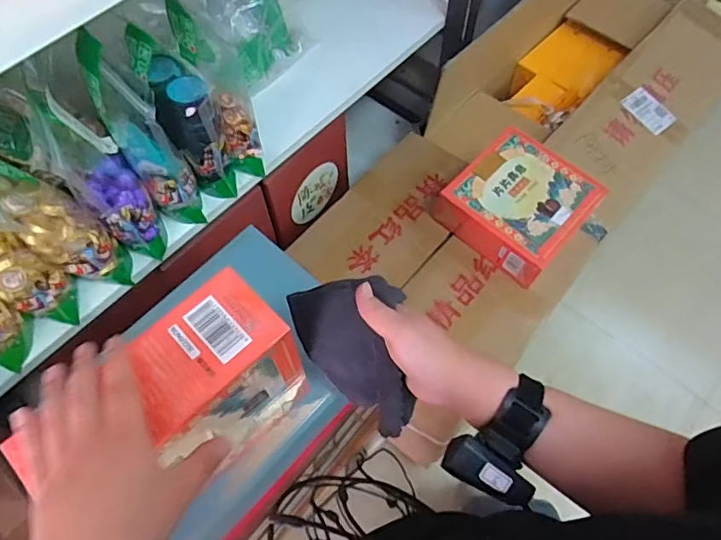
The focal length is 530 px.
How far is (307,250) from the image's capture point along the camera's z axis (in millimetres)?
949

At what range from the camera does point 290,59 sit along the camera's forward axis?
0.866 meters

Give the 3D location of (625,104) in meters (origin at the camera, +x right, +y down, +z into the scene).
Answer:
(0.578, -0.362, 1.150)

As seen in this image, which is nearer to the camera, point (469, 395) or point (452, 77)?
point (469, 395)

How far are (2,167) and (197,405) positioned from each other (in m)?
0.385

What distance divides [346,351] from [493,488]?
0.175m

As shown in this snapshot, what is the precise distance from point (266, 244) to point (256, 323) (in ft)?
0.936

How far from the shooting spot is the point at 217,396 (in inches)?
15.90

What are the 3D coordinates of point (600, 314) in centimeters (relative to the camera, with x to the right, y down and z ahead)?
(83.4, 15.6, 183.0)

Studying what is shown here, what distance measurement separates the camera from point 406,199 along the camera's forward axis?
97.0cm

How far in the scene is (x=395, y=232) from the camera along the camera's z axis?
3.067 feet

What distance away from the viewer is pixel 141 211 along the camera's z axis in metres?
0.649

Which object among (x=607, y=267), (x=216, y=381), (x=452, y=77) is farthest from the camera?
(x=607, y=267)

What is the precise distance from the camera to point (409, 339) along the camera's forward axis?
43.0 cm

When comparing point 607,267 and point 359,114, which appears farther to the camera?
point 607,267

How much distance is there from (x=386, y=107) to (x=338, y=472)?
2.719ft

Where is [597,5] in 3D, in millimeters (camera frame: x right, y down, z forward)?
(623, -695, 1381)

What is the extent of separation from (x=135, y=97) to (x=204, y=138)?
129 mm

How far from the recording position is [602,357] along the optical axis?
60.55 inches

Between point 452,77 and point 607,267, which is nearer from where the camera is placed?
point 452,77

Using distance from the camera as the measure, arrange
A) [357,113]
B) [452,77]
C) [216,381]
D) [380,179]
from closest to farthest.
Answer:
[216,381] < [380,179] < [452,77] < [357,113]

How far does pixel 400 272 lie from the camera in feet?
2.936

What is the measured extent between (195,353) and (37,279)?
1.029 feet
